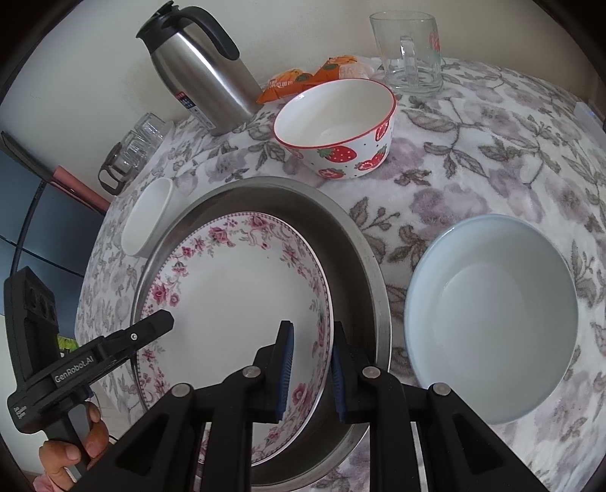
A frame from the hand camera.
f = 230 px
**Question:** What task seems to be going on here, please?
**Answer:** It looks as though someone is using a hand-held gripper to move a piece of tableware into or out of a large metal basin.

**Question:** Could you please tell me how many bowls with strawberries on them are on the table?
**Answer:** There is one bowl with strawberries on it.

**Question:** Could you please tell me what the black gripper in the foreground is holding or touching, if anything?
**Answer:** Its jaws are around the rim of the plate with the pink flower border, though it's hard to tell whether they are gripping it yet.

**Question:** how far past the floral plate at x=242, y=288 is the spot at x=244, y=83, depth-wise
I need it in inches. Roughly is fine.
**Answer:** 4 in

